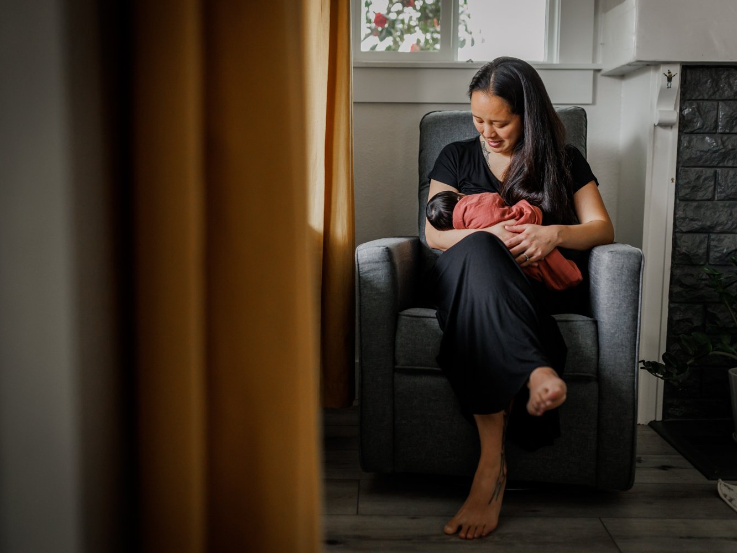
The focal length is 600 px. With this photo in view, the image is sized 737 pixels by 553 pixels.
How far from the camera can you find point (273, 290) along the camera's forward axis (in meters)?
0.35

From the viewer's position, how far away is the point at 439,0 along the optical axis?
2306 millimetres

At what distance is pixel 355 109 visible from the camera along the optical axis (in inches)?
89.7

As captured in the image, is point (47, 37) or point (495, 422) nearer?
point (47, 37)

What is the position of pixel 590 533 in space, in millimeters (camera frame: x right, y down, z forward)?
(492, 570, 1336)

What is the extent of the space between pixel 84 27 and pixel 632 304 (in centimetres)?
137

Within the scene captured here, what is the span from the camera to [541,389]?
1203mm

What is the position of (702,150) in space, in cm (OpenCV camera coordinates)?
(111, -42, 201)

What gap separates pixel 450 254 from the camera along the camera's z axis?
59.2 inches

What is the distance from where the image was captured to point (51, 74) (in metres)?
0.32

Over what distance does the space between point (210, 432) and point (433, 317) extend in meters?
1.16

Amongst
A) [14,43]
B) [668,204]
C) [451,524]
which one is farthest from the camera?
[668,204]

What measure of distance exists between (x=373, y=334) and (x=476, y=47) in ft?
4.56

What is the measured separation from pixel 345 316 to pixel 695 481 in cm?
107

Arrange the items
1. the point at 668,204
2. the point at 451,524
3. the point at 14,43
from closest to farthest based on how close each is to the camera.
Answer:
the point at 14,43 → the point at 451,524 → the point at 668,204

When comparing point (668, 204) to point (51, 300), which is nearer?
point (51, 300)

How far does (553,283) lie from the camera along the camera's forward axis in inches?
61.3

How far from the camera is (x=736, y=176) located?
2006mm

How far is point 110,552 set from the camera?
37cm

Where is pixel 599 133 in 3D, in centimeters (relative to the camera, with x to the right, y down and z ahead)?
(87, -54, 228)

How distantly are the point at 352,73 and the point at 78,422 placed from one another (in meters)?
1.87

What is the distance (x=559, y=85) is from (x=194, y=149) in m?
2.15

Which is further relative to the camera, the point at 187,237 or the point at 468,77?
the point at 468,77
